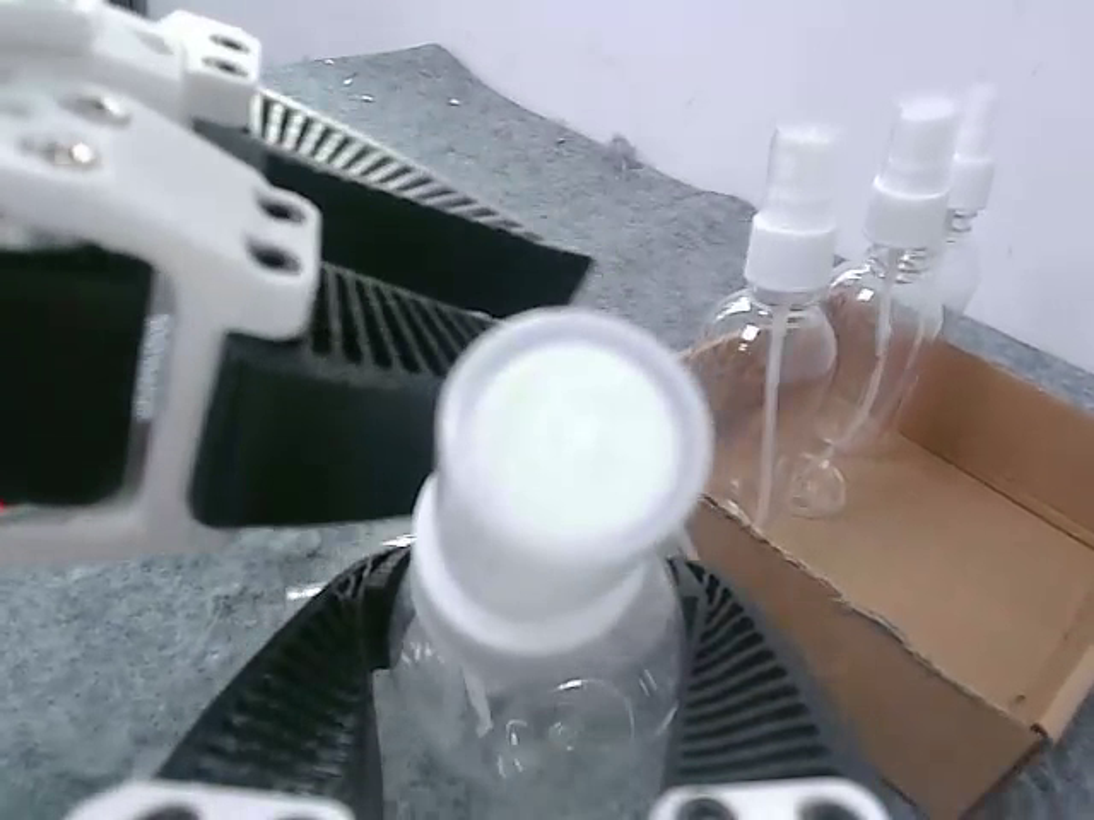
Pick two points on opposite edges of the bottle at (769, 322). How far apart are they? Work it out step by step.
True size: about 3.5 cm
Opposite edges: (719, 305), (834, 344)
Size in pixels = sqrt((834 - 719)^2 + (344 - 305)^2) = 121 px
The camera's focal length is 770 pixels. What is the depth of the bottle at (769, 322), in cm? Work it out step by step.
Distance from the camera = focal length * true size / size in pixels = 770 * 3.5 / 121 = 22.3 cm
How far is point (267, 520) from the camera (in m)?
0.092
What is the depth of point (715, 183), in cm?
54.0
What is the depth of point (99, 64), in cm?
9.0
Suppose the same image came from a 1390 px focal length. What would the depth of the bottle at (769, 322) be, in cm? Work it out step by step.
Distance from the camera = focal length * true size / size in pixels = 1390 * 3.5 / 121 = 40.2 cm
